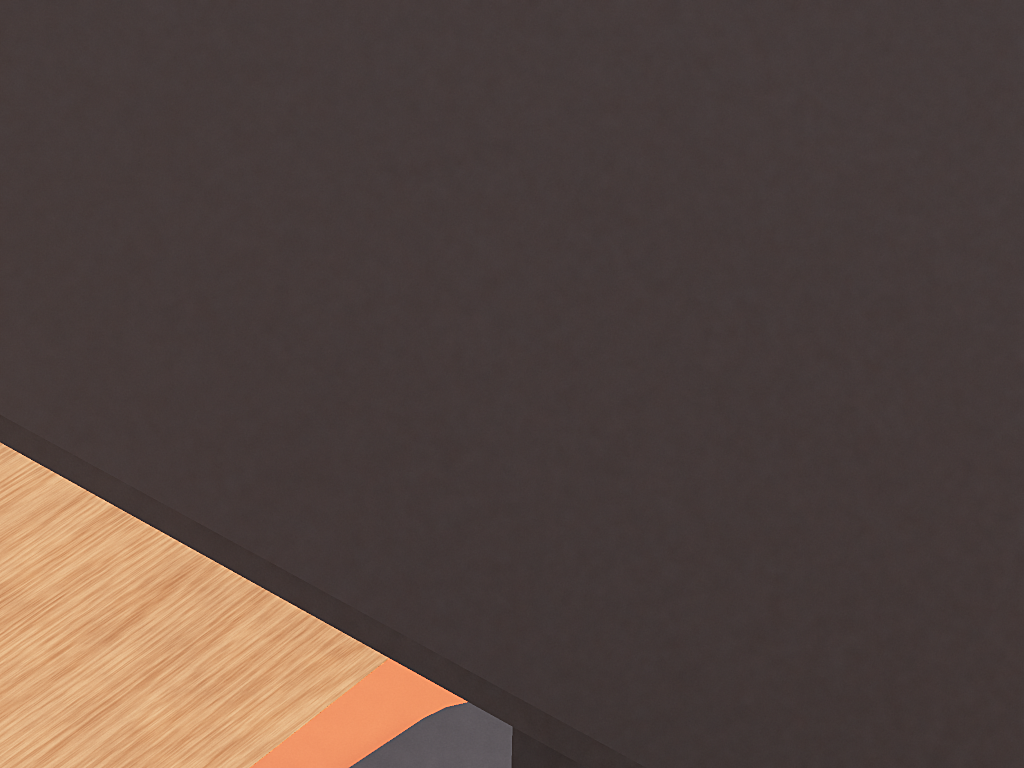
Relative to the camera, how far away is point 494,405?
74.0 cm

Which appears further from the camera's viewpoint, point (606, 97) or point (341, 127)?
point (341, 127)

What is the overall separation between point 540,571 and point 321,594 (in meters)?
0.091

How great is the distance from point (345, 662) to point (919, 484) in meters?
1.452

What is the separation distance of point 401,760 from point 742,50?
0.329m

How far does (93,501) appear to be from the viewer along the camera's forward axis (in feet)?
7.384

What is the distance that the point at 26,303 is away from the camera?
2.830 feet

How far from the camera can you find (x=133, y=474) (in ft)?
2.820

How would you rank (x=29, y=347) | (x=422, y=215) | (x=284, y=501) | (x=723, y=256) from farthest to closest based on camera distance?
(x=29, y=347) → (x=284, y=501) → (x=422, y=215) → (x=723, y=256)

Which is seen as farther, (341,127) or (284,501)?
(284,501)

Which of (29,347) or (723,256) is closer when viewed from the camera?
(723,256)

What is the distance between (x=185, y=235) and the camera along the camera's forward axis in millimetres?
799

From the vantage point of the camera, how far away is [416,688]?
0.947 metres

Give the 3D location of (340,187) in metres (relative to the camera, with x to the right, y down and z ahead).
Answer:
(-0.043, -0.050, 0.748)

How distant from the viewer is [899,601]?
0.672 meters

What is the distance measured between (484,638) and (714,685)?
7.9 cm

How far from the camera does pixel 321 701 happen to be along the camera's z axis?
2.042 meters

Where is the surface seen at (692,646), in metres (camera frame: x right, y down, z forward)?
(0.044, 0.065, 0.725)

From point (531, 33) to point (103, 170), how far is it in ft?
0.581

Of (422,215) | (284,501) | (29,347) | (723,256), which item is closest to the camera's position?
(723,256)

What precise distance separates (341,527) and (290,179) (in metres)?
0.102

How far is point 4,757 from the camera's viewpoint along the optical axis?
1982mm

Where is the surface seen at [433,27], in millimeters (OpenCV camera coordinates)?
(-19, -85, 702)
